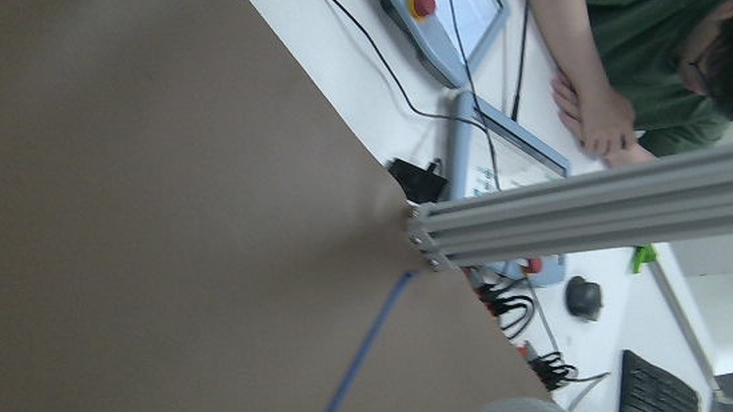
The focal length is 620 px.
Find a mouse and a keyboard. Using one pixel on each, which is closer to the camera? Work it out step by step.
Mouse: pixel (582, 295), depth ≈ 103.5 cm
Keyboard: pixel (657, 402), depth ≈ 127.4 cm
Compare the depths: 103.5 < 127.4
Closer: mouse
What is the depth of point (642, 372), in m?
1.227
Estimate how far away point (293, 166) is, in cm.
49.5
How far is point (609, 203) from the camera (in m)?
0.458
